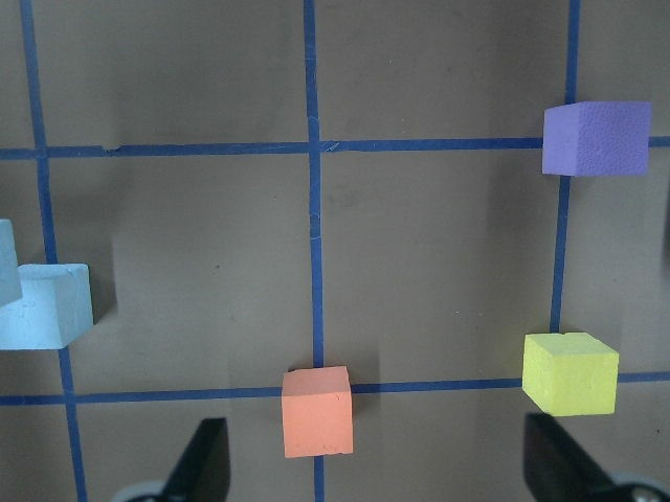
Operator: How much distance separates the camera from the point at 525,251?
Robot: 47.2 cm
Operator: I'd like the distance from the camera to the point at 257,118.
Robot: 43.9 cm
Operator: Tell me the distance from the viewpoint to the point at 306,417.
Robot: 42.9 cm
Operator: Estimate depth: the point at 83,261.
Robot: 45.6 cm
Operator: Along the viewing direction, how far away is the point at 88,276?
Robot: 45.8 cm
